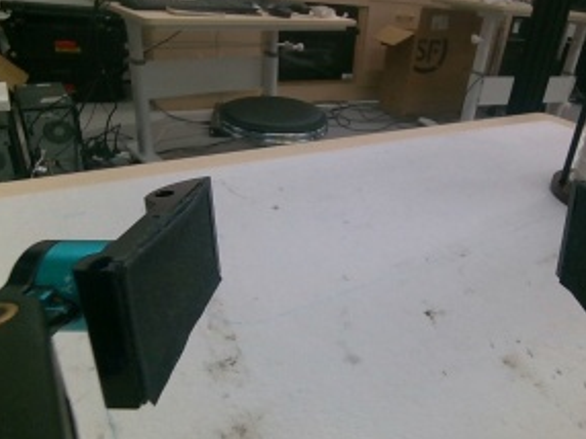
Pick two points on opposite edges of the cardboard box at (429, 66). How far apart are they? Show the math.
Actual span ≈ 63.4 cm
Endpoints: (429, 9), (429, 115)
Apparent span = 115 − 9 = 106 px
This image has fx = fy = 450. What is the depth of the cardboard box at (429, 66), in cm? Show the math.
Distance from the camera = focal length × actual span / apparent span = 450 × 63.4 / 106 = 269.2 cm
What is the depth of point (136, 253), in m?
0.067
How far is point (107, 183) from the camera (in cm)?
37.1
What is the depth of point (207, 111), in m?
2.537
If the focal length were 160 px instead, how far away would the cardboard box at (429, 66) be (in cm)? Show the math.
Distance from the camera = focal length × actual span / apparent span = 160 × 63.4 / 106 = 95.7 cm
